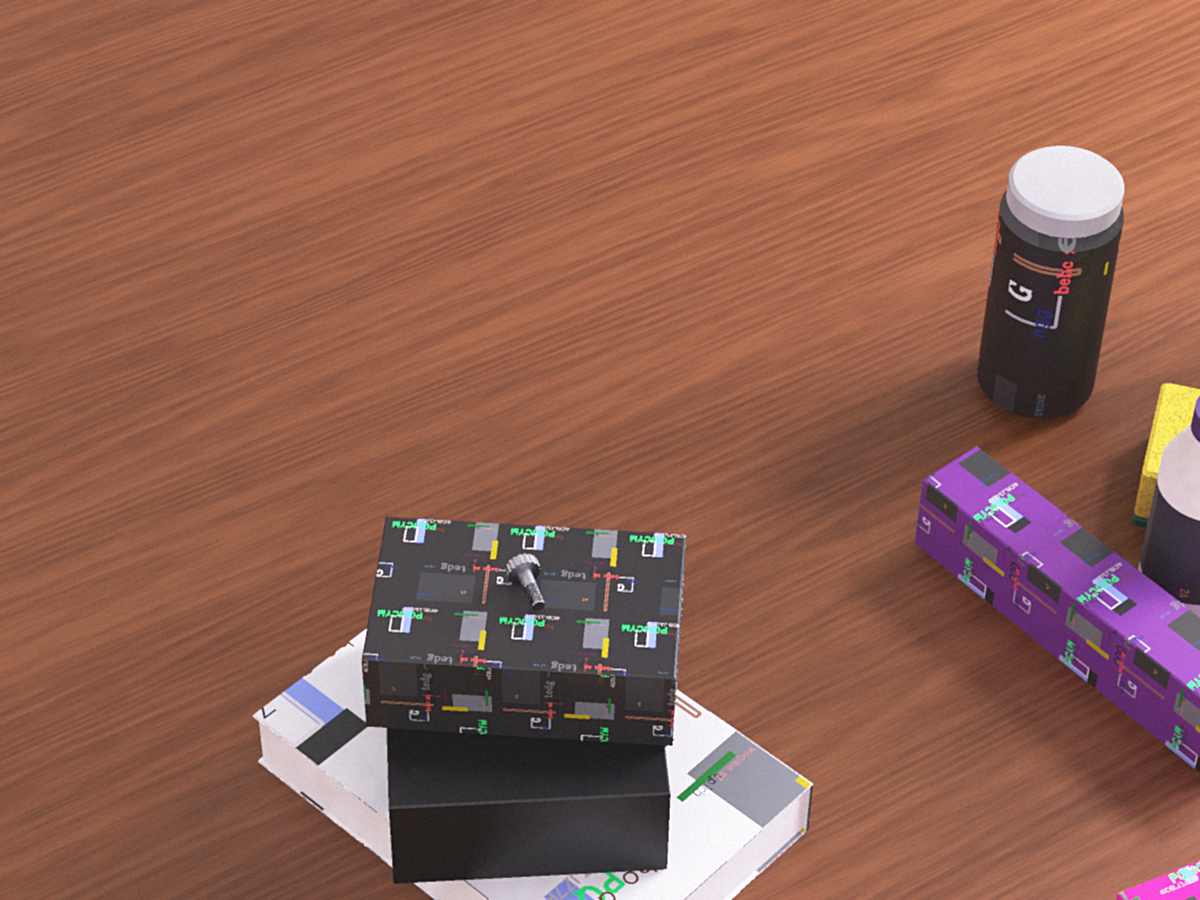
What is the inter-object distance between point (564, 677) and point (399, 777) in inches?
3.26

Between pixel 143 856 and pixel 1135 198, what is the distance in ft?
2.229

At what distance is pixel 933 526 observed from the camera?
1.425 meters

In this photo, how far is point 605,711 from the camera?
4.032 ft

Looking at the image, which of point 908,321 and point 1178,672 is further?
point 908,321

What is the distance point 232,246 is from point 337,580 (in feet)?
0.839

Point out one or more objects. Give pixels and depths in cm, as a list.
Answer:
- box (515,654): 121.9 cm

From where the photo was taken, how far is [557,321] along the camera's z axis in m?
1.557

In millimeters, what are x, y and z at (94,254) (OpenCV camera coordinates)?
(-274, -106, 1591)

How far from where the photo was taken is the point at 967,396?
4.988 feet

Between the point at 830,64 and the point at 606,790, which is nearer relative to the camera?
the point at 606,790

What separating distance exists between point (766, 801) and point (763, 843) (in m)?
0.020

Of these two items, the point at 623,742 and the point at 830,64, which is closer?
the point at 623,742

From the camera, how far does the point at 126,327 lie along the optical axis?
5.087 feet

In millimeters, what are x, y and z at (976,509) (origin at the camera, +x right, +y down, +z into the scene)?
(180, 28, 1399)

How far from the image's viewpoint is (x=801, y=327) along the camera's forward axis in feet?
5.105

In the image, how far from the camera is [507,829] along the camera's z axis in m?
1.234

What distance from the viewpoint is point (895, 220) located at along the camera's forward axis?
1618 mm
